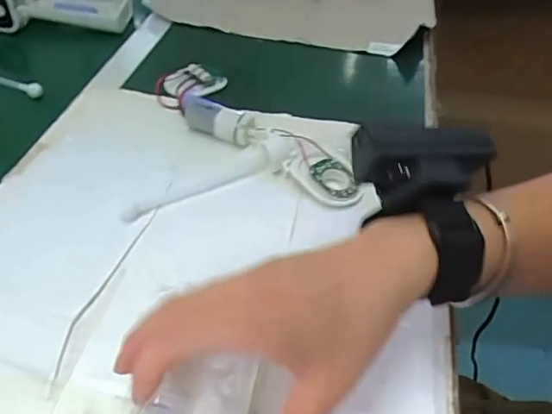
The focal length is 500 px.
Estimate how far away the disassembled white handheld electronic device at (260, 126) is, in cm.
42.8
